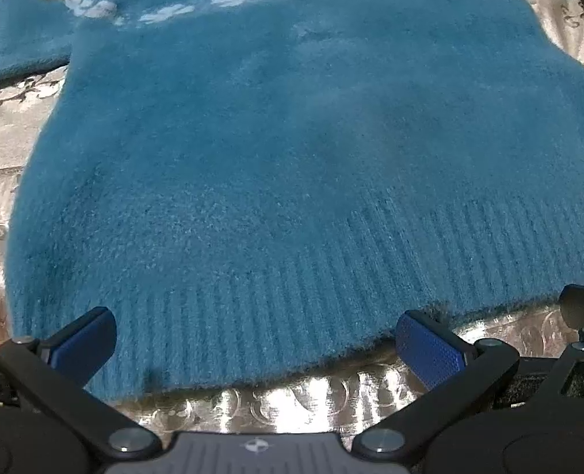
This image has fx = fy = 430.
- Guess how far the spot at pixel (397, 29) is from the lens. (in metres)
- That's 0.302 m.
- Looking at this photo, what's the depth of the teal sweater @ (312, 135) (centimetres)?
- The teal sweater @ (312, 135) sits about 22.8 cm away.
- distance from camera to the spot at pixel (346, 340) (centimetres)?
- About 16.6 cm from the camera.
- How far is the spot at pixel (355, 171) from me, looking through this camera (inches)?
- Around 8.1 in.
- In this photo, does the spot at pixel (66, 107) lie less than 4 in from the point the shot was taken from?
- No
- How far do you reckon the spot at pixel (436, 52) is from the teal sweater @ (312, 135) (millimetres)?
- About 135 mm.
